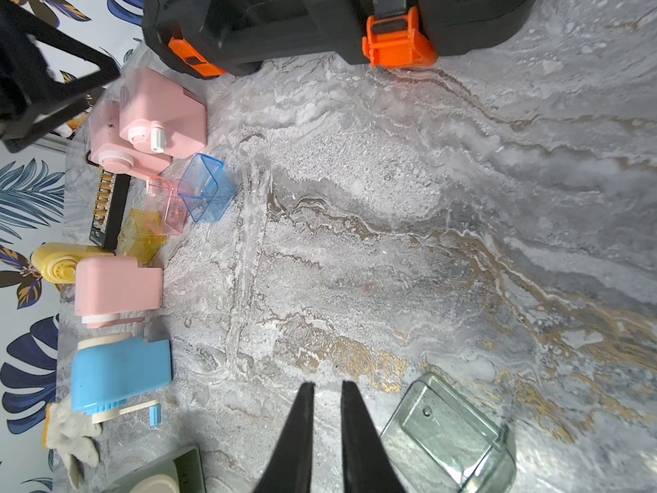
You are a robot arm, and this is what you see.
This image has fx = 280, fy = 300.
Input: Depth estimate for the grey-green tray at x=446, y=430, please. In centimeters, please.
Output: Around 17.4 cm
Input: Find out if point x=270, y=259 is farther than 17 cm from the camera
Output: Yes
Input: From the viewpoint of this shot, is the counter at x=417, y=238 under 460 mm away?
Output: Yes
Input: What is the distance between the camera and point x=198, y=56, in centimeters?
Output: Around 27.9 cm
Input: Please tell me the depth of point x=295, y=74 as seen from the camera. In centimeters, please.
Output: Around 27.3 cm
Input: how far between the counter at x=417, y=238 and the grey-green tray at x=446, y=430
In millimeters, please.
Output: Around 115 mm
